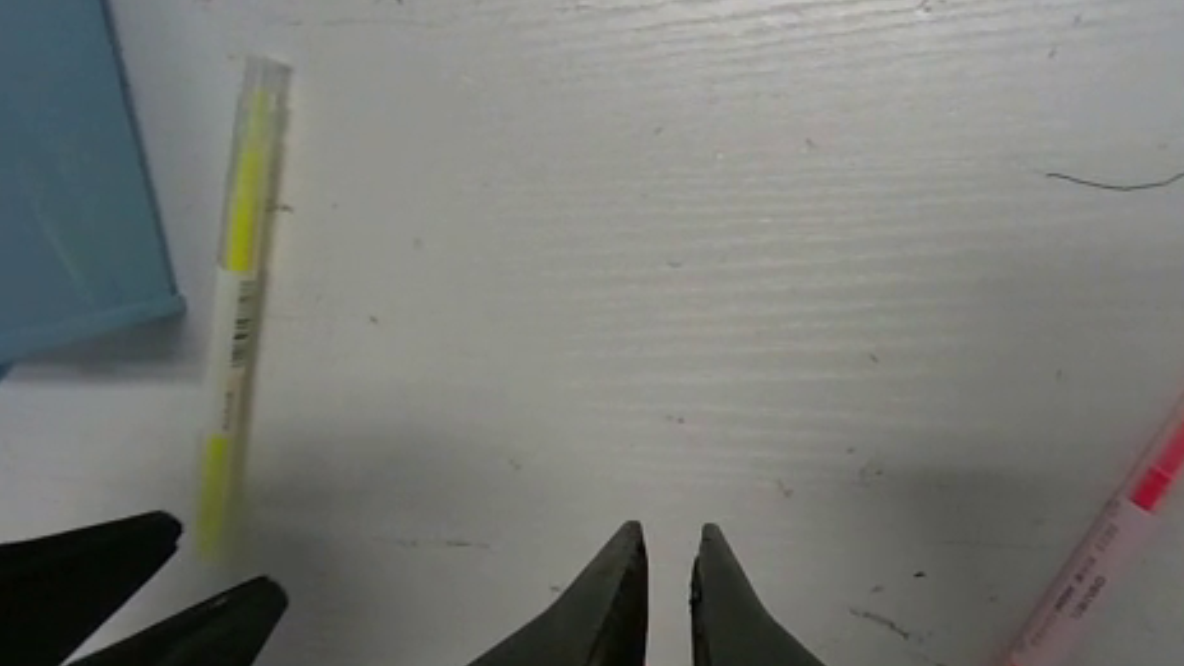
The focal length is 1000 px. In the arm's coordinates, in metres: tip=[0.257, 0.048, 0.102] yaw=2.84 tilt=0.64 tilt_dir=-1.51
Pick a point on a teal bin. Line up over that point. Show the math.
Teal bin: pixel (29, 228)
Where the gripper would land: (788, 394)
Offset right in the picture ≈ -0.168 m
Offset up in the picture ≈ 0.038 m
Picture right, in the arm's axes = (cos(yaw), sin(yaw)) = (cos(2.84), sin(2.84)) = (-0.955, 0.297)
Picture up, in the arm's axes = (-sin(yaw), cos(yaw)) = (-0.297, -0.955)
Move = offset right × picture right + offset up × picture up = -0.168 × (-0.955, 0.297) + 0.038 × (-0.297, -0.955) = (0.149, -0.086) m
Target = tip + move = (0.257, 0.048) + (0.149, -0.086) = (0.406, -0.038) m
Distance to move = √(0.149² + (-0.086)²) = 0.172 m
Already lined up (within 0.02 m)? 0.172 ≥ 0.02, so no
